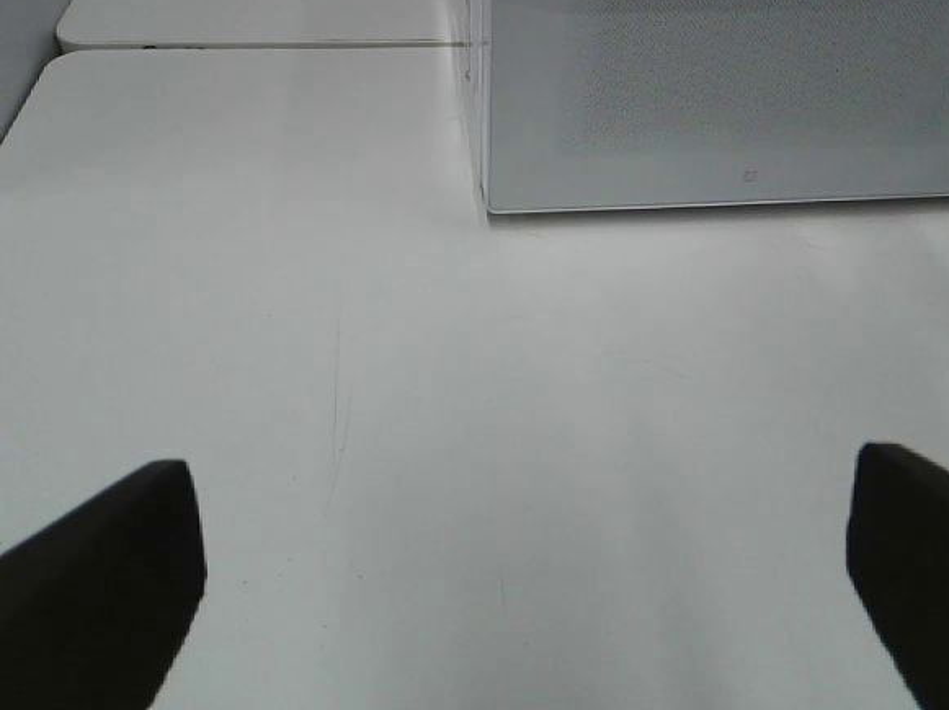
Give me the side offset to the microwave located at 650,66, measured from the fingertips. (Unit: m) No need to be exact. right by 0.08 m
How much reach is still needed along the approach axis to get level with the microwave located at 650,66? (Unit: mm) 391 mm
